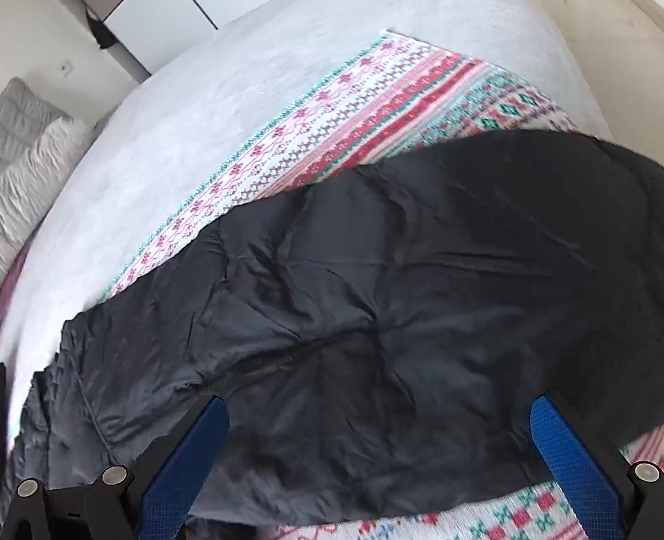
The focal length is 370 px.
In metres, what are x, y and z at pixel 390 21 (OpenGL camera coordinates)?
(0.060, 0.304, -0.370)

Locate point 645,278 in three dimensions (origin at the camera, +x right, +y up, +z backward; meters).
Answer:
(0.129, -0.002, -0.111)

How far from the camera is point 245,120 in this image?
421 millimetres

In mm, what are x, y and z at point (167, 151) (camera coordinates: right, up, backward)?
(-268, 189, -530)

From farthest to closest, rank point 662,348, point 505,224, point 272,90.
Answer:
point 272,90 → point 505,224 → point 662,348

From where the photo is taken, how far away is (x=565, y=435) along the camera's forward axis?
72 mm

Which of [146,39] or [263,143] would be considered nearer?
[263,143]

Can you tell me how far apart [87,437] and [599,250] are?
411 mm

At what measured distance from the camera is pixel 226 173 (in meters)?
0.372

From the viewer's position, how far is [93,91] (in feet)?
5.845

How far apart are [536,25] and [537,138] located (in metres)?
0.195

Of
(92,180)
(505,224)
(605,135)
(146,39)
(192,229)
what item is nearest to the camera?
(505,224)

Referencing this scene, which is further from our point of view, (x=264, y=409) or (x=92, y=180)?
(x=92, y=180)

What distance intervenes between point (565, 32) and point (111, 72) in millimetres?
2510

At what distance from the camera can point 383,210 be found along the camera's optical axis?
0.606 ft

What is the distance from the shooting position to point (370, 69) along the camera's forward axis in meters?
0.326

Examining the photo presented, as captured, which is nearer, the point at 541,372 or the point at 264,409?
the point at 541,372

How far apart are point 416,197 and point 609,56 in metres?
1.104

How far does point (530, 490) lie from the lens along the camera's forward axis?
106 millimetres

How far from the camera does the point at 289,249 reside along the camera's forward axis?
212 millimetres

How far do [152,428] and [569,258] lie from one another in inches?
10.79

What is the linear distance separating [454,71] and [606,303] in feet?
0.726

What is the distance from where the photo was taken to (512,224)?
149 mm
